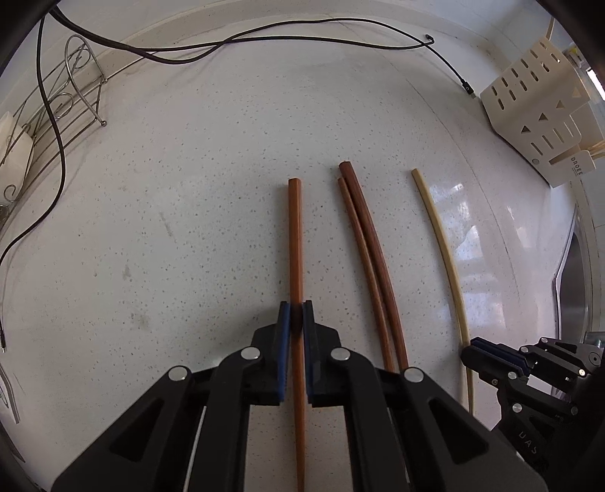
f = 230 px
- farther of pixel column 163, row 94 and pixel column 400, row 101: pixel column 400, row 101
- est. distance pixel column 241, row 249 to pixel column 439, row 154 (mm): 179
- pixel column 400, row 101 → pixel column 151, row 177 length (mm): 218
- 3D dist pixel column 412, row 236 to pixel column 230, row 169 (mm): 130
- depth of pixel column 230, row 169 (mm): 139
